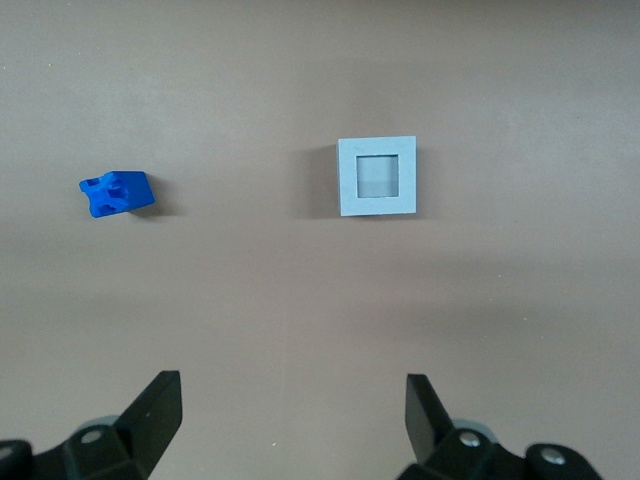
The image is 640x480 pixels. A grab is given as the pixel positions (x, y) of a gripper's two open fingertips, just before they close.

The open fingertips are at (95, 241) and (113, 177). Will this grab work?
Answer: No

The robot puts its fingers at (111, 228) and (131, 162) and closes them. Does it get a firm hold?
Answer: Yes

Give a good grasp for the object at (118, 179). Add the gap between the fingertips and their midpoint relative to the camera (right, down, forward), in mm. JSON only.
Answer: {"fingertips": [[113, 162], [114, 223]], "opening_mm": 75, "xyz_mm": [-260, -59, 473]}

